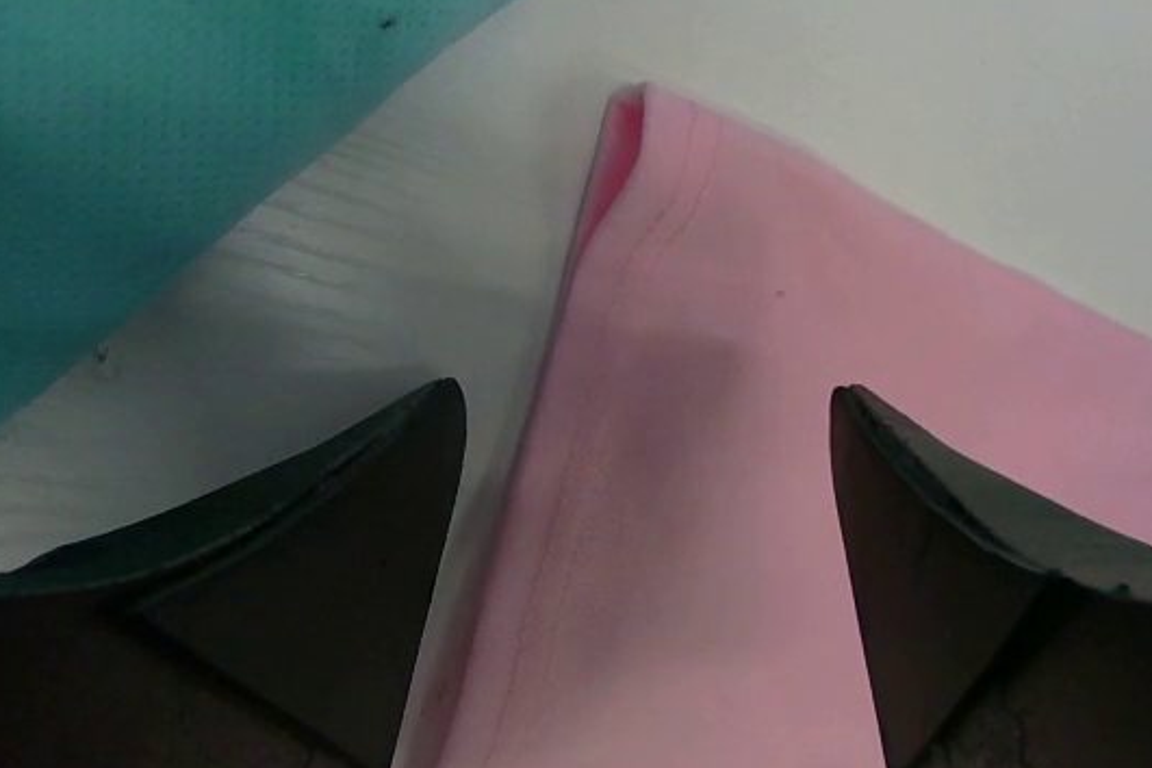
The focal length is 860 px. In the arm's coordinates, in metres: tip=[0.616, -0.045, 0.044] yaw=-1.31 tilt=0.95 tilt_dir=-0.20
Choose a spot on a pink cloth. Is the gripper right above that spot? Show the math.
Pink cloth: pixel (669, 664)
Spot straight below the gripper: (594, 380)
Offset right in the image ≈ 0.019 m
Offset up in the image ≈ -0.065 m
Image right, in the arm's axes = (cos(yaw), sin(yaw)) = (cos(-1.31), sin(-1.31)) = (0.258, -0.966)
Image up, in the arm's axes = (-sin(yaw), cos(yaw)) = (0.966, 0.258)
Move = offset right · image right + offset up · image up = 0.019 · (0.258, -0.966) + (-0.065) · (0.966, 0.258) = (-0.058, -0.035) m
Goal = tip + move = (0.616, -0.045) + (-0.058, -0.035) = (0.558, -0.080) m
Length of the move = √((-0.058)² + (-0.035)²) = 0.068 m
Lined up (within 0.02 m)? 0.068 ≥ 0.02, so no
